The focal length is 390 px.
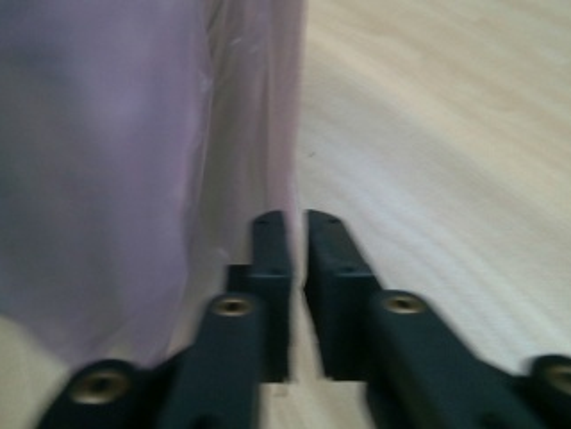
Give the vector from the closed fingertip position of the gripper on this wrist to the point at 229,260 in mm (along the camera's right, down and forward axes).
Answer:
(-35, 20, 112)

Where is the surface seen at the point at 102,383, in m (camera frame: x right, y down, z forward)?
(-0.027, 0.025, 0.055)

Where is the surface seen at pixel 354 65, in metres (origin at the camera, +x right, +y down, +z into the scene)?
(0.053, -0.116, 0.305)

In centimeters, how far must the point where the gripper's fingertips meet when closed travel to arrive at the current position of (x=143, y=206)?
12.0

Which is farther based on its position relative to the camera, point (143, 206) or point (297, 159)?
point (297, 159)

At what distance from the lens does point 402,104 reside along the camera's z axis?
0.275m

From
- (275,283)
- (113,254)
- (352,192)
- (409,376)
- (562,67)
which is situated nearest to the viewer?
(409,376)

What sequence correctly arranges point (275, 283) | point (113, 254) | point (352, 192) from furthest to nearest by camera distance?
point (352, 192) → point (113, 254) → point (275, 283)

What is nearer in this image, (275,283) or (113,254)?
(275,283)

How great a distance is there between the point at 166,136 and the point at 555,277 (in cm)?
20.8

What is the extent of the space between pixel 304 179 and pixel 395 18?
0.183 metres

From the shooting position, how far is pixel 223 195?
0.224 metres

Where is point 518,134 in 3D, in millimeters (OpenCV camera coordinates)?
(144, -49, 248)

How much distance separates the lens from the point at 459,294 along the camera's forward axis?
0.650ft

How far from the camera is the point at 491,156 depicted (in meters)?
0.242

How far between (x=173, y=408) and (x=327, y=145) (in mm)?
231

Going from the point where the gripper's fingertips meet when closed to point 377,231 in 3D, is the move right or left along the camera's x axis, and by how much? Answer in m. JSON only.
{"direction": "right", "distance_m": 0.050}

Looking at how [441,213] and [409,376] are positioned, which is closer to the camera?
[409,376]

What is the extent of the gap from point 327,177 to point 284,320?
0.178 m

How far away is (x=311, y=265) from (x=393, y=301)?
0.92 inches

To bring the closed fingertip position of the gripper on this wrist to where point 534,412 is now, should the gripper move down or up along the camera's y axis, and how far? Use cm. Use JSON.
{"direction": "down", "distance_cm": 2.1}

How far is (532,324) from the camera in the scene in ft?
0.611

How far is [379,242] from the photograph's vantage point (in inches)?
8.61

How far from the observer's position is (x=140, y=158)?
7.82 inches

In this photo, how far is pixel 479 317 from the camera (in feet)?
0.625

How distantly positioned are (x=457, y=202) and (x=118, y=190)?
0.614 ft

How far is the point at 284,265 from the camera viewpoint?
3.19 inches
